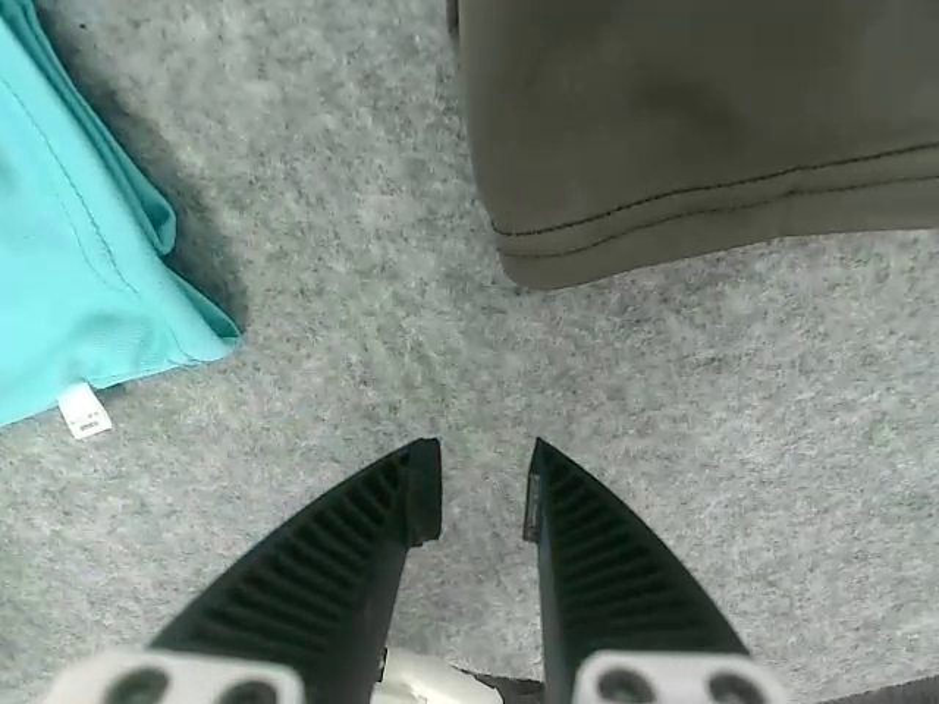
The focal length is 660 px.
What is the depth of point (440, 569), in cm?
24.0
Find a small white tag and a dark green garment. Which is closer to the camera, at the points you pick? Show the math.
Small white tag: pixel (85, 417), depth ~ 20.3 cm
Dark green garment: pixel (647, 132), depth ~ 14.2 cm
Compare the depths: 14.2 < 20.3
Closer: dark green garment
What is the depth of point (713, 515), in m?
0.222
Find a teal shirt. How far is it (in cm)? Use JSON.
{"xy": [96, 311], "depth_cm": 18.9}
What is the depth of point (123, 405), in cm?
21.2
